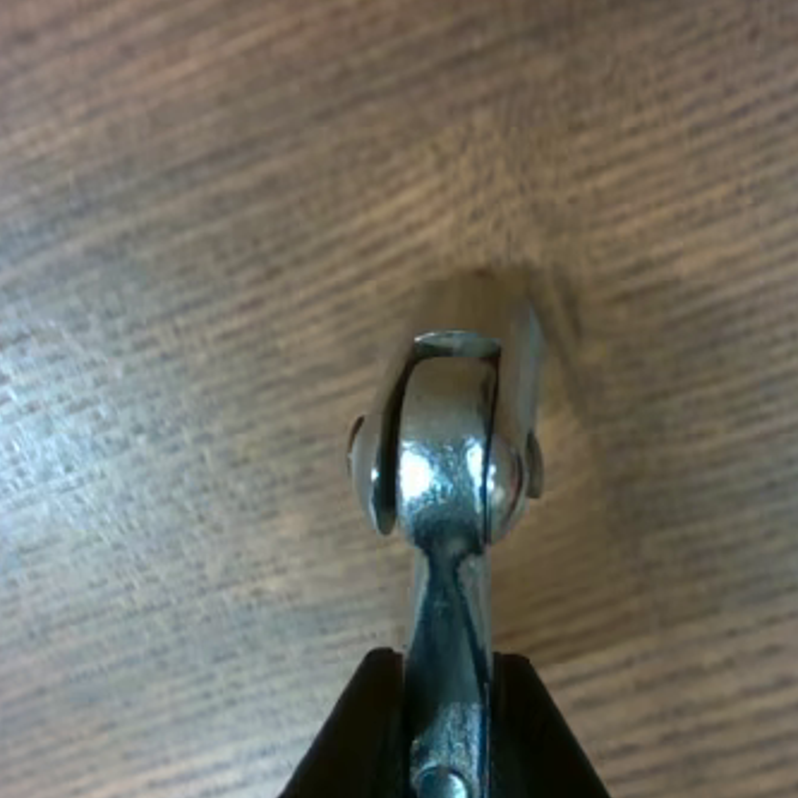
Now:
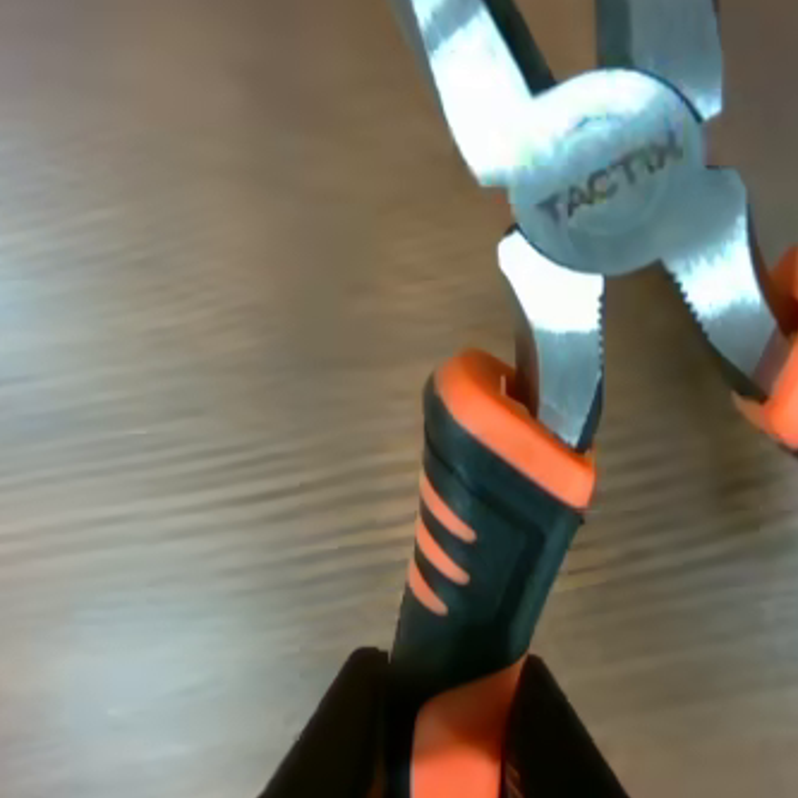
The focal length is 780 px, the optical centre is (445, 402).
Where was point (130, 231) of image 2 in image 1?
hidden
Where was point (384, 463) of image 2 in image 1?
[716, 630]
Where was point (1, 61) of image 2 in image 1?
[286, 228]
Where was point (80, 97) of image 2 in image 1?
[369, 255]
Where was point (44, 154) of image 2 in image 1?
[328, 319]
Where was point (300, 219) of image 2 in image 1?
[613, 360]
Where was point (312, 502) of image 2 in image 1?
[630, 682]
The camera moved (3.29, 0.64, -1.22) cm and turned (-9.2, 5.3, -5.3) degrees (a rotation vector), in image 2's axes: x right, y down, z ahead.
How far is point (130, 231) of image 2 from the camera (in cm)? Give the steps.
Same point in image 1: hidden, so can't triangulate
Estimated depth ≈ 10.9 cm
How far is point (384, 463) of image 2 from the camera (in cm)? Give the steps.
Same point in image 1: (716, 630)
Lens distortion: small
Without the rotation = (716, 630) rotated by (9.2, -5.3, 5.3) degrees = (615, 514)
Parallax in x = 615 - 384 = 231 px
Pixels from centre = 615 - 445 = 170 px
Depth = (focal length × move right - pixels from centre × move ahead) / parallax = (780 × 3.29 - 170 × (-1.22)) / 231 = (2566.2 - (-207.4)) / 231 = 2773.6 / 231 = 12.0 cm
